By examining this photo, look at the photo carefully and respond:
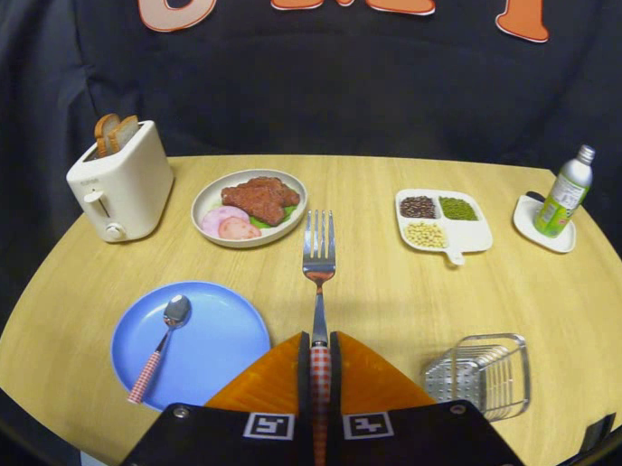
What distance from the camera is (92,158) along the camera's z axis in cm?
39.2

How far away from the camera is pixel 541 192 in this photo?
0.488 metres

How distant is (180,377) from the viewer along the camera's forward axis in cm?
28.1

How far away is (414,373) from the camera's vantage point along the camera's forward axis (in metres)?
0.278

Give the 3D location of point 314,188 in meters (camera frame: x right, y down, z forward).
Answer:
(0.006, -0.098, 0.559)

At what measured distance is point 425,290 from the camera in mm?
362

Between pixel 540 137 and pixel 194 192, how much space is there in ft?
2.793

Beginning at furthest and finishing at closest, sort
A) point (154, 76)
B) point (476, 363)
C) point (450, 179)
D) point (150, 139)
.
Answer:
point (154, 76) > point (450, 179) > point (150, 139) > point (476, 363)

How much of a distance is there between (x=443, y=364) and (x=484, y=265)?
7.36 inches

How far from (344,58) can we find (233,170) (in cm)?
37.4

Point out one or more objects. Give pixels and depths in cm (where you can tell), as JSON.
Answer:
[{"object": "spoon", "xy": [163, 342], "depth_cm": 30.2}, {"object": "wire cutlery holder", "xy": [480, 373]}, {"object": "blue plate", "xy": [212, 356], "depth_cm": 30.4}, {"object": "fork", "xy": [320, 256]}, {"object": "worktop", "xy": [367, 293], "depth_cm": 37.0}]

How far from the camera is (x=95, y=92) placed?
24.83 inches

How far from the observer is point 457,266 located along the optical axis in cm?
38.3

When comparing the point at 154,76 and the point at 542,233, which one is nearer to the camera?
the point at 542,233

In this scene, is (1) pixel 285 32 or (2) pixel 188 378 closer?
(2) pixel 188 378

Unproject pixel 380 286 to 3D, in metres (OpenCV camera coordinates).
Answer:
(0.090, 0.082, 0.376)

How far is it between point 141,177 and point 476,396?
22.75 inches

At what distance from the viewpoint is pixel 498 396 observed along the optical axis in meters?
0.228
